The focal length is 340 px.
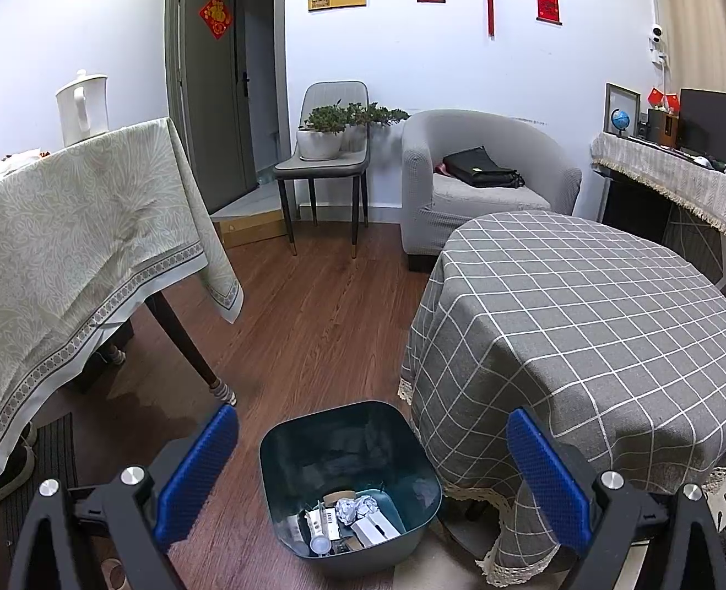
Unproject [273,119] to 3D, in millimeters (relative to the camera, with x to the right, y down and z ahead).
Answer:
(-862, -1687, 2860)

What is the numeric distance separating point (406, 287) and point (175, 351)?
2.968ft

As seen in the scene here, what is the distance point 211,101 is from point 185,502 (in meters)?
2.75

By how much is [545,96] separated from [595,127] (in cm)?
34.3

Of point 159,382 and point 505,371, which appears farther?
point 159,382

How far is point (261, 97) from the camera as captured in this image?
2610 millimetres

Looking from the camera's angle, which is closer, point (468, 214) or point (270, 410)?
point (270, 410)

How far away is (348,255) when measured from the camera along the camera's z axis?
1.58 m

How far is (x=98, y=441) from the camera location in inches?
27.27

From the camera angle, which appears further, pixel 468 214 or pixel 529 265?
pixel 468 214

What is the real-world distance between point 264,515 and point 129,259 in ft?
1.87

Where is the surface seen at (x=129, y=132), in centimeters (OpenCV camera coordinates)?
(-35.9, -25.4, 38.4)

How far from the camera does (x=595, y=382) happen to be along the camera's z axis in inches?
8.30

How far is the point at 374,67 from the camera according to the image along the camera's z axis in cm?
149.4

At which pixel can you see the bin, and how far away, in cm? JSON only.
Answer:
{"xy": [350, 483], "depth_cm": 62.5}

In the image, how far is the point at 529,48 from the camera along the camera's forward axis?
125.4 centimetres

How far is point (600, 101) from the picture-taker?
129.2 centimetres

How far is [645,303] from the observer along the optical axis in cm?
29.9
